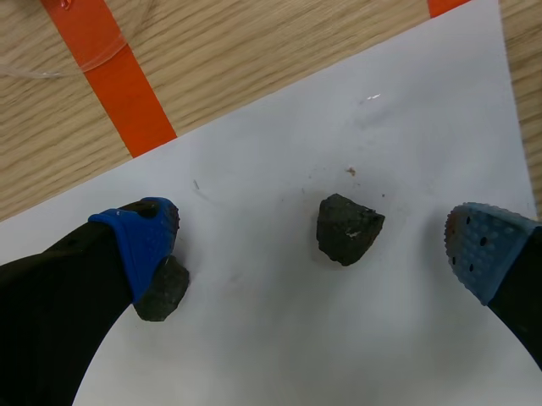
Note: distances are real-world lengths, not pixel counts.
Distance, pixel (129, 46) to pixel (306, 208)? A rough figure will do. Reply in plain English.
9 centimeters
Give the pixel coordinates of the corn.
No corn in view, so I can't say.
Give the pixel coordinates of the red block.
This image doesn't seem to have a red block in it.
Give the pixel coordinates of the white paper sheet.
(339, 347)
